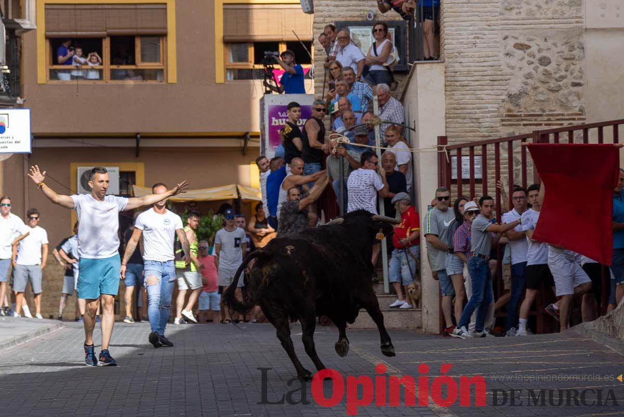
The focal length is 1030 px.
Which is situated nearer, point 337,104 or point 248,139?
point 337,104

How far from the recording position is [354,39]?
65.3 ft

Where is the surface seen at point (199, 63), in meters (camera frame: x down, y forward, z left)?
(-4.52, 32.12, 3.51)

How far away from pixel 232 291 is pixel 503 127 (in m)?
8.85

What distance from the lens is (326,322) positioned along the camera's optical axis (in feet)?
53.7

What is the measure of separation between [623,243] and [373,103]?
6071mm

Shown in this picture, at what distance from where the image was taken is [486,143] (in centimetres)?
1439

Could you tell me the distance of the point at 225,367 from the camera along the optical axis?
33.9 feet

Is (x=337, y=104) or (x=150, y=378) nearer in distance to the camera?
(x=150, y=378)

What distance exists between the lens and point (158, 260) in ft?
44.2

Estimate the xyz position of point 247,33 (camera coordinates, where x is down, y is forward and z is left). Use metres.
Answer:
(-5.47, 32.12, 2.01)

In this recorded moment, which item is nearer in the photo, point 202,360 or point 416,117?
point 202,360

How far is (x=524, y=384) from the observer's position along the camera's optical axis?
840cm

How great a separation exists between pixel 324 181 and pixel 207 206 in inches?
623

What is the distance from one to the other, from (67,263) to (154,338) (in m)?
8.12

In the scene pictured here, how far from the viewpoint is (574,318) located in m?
13.3

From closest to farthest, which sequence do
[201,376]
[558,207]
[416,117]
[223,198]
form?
[201,376] → [558,207] → [416,117] → [223,198]

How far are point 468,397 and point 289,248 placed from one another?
6.95 ft

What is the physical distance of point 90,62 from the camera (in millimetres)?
32250

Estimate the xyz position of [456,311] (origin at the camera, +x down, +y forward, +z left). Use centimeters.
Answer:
(143, 1422, -200)

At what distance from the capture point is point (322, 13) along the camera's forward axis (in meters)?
20.6

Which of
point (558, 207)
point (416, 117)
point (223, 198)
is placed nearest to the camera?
point (558, 207)

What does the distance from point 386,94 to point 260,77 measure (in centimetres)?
1588
